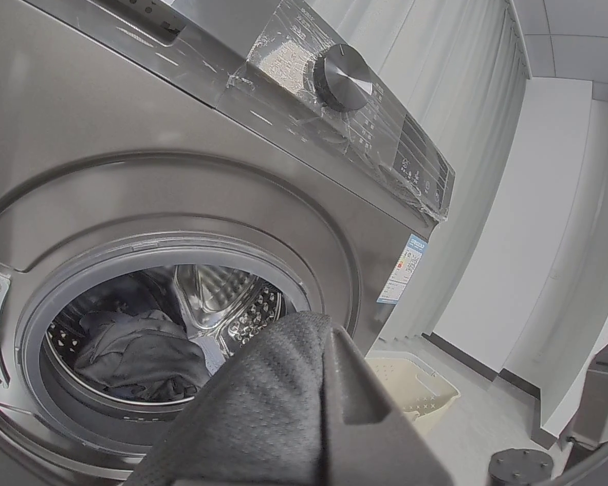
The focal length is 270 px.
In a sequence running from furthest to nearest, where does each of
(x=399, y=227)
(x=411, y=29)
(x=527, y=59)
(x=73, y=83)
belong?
(x=527, y=59) > (x=411, y=29) > (x=399, y=227) > (x=73, y=83)

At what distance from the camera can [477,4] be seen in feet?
3.462

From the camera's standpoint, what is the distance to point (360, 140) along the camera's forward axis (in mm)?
235

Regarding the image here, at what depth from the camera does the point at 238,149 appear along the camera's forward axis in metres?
0.187

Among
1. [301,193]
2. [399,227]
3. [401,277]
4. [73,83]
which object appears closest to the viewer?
[73,83]

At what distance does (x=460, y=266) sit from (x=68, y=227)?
2506mm

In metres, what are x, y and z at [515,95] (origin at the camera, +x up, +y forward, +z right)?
(1.278, 1.822, 2.030)

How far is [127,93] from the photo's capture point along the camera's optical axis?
13.0cm

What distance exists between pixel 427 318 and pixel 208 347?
6.689 ft

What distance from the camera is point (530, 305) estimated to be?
5.930 ft

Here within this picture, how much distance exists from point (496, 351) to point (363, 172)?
8.101ft

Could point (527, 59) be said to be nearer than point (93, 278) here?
No

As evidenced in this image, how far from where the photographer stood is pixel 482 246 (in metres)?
2.156

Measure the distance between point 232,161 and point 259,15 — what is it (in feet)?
0.365

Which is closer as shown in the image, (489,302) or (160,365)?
(160,365)

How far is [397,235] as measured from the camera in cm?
34.5

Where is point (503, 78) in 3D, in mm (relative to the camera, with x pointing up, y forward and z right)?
(1243, 1553, 1652)

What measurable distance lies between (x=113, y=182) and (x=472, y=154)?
1.970 metres

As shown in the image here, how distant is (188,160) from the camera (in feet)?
0.580

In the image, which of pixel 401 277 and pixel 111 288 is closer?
pixel 401 277

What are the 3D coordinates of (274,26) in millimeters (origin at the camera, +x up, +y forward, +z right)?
(157, 153, -23)

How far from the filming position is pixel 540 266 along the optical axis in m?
1.799

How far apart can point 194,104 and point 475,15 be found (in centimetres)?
196.2
